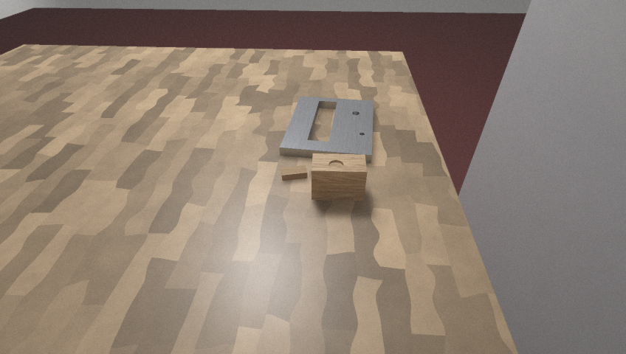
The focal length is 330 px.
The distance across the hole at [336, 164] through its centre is 2.1 centimetres.
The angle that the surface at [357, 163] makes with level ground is 0°.
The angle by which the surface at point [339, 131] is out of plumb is 90°.
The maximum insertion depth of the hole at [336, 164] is 0.4 centimetres.
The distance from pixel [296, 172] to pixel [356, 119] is 18.9 centimetres.
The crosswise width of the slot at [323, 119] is 3.8 centimetres.
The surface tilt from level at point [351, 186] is 90°.
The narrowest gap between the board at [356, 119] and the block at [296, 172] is 3.5 centimetres.
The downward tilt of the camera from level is 40°.
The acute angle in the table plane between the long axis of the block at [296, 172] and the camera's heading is 81°.
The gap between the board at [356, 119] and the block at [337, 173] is 5.3 centimetres.
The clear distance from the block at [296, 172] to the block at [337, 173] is 1.2 centimetres.
